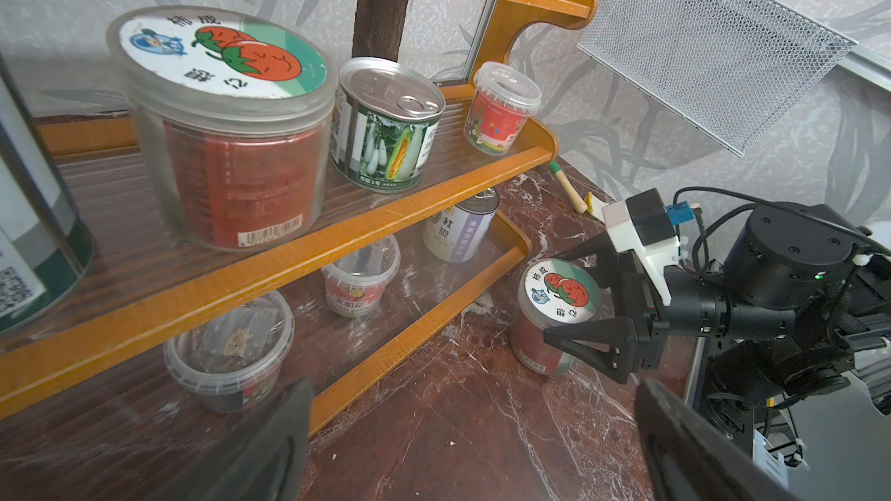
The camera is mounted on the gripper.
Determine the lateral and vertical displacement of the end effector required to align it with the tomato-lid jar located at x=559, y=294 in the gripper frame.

3.5in to the right; 5.2in down

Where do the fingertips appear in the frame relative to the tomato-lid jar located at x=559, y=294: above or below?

Below

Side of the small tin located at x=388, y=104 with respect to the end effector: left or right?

Left

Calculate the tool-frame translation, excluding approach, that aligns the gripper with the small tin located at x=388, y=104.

2.2in to the left; 1.9in up

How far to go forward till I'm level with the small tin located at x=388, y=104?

6.6in

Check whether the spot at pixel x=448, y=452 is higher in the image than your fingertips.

No

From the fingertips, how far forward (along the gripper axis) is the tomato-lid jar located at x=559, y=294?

7.9in

